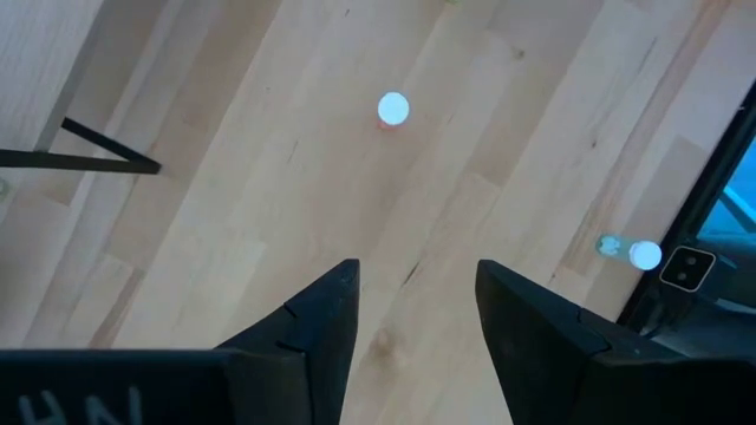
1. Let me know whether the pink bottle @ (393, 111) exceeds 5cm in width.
no
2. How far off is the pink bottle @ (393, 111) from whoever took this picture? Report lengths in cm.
~33.1cm
